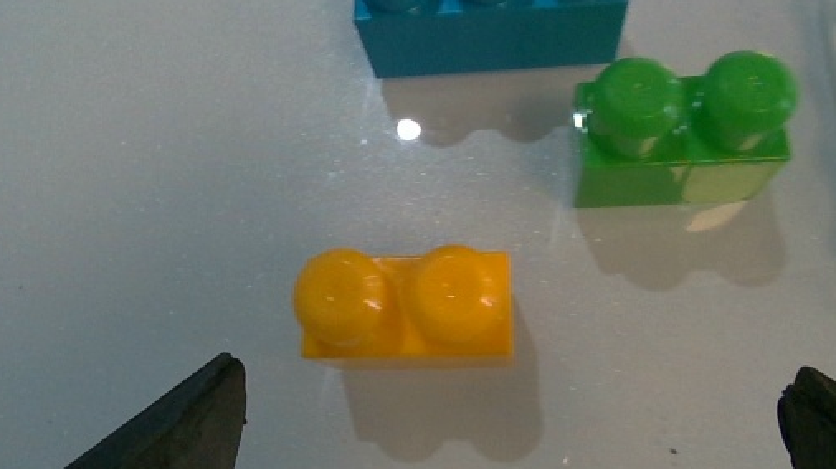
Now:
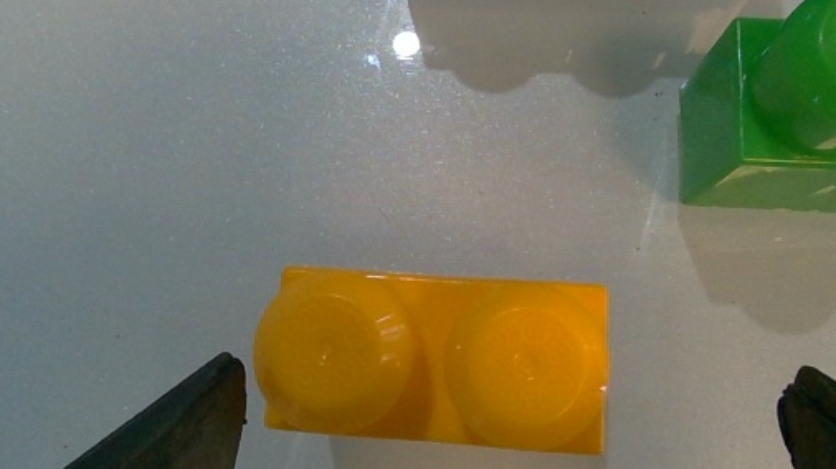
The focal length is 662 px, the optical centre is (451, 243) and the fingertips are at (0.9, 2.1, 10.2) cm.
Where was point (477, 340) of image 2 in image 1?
[420, 277]
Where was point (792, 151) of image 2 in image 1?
[618, 159]
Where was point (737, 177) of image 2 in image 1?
[590, 182]
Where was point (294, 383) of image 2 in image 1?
[316, 311]
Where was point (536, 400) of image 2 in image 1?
[454, 308]
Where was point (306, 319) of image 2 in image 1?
[321, 277]
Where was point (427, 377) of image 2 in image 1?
[399, 313]
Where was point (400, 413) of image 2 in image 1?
[384, 333]
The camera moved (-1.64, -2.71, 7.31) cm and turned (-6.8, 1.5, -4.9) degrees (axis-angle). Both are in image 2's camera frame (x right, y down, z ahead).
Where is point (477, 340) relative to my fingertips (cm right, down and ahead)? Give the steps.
Match in image 1: (420, 277)
Lens distortion: small
Without the rotation = (420, 277) rotated by (6.8, -1.5, 4.9) degrees = (403, 195)
Shift in y = 195 - 340 = -145 px
Pixels from centre = 195 - 243 = -48 px
Depth = (focal length * move down - pixels from centre * move ahead) / shift = (662 * (-2.71) - (-48) * 7.31) / (-145) = (-1794.02 - (-350.88)) / (-145) = -1443.14 / (-145) = 10.0 cm
Right of the camera = (x - centre x) * depth / focal length = (477 - 451) * 10.0 / 662 = 0.4 cm
Down from the camera = (y - centre y) * depth / focal length = (340 - 243) * 10.0 / 662 = 1.5 cm
Offset = (right, down, depth) - fingertips = (0.4, 1.5, 10.0) - (0.9, 2.1, 10.2) = (-0.5, -0.6, -0.2) cm
Between the fingers? yes
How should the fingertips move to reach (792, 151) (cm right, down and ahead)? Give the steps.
Match in image 1: (618, 159)
Lens distortion: small
Without the rotation = (618, 159) rotated by (6.8, -1.5, 4.9) degrees = (613, 93)
Shift in x = 613 - 792 = -179 px
Pixels from centre = 613 - 451 = 162 px
Depth = (focal length * move right - pixels from centre * move ahead) / shift = (662 * (-1.64) - 162 * 7.31) / (-179) = (-1085.68 - 1184.22) / (-179) = -2269.9 / (-179) = 12.7 cm
Right of the camera = (x - centre x) * depth / focal length = (792 - 451) * 12.7 / 662 = 6.5 cm
Down from the camera = (y - centre y) * depth / focal length = (151 - 243) * 12.7 / 662 = -1.8 cm
Offset = (right, down, depth) - fingertips = (6.5, -1.8, 12.7) - (0.9, 2.1, 10.2) = (5.6, -3.9, 2.5) cm
Between the fingers? no
